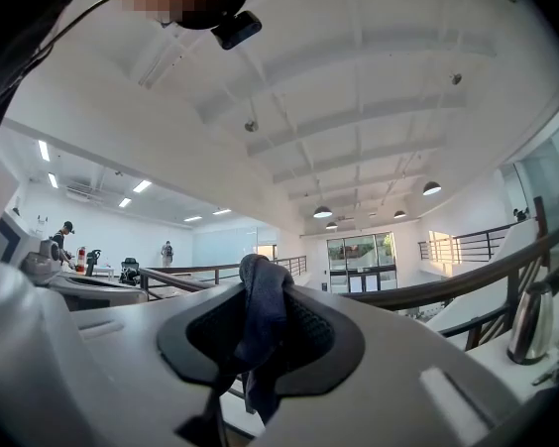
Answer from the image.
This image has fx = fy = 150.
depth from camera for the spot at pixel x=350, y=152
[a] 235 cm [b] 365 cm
[b]
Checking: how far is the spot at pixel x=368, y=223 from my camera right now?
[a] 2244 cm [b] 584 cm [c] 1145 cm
[b]
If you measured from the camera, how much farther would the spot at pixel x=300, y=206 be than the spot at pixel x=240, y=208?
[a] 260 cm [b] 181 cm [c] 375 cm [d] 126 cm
[c]
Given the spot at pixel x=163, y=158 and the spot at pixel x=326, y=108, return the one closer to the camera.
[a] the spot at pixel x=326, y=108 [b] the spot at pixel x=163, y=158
[b]
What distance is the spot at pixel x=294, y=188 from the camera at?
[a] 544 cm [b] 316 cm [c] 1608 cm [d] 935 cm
[a]
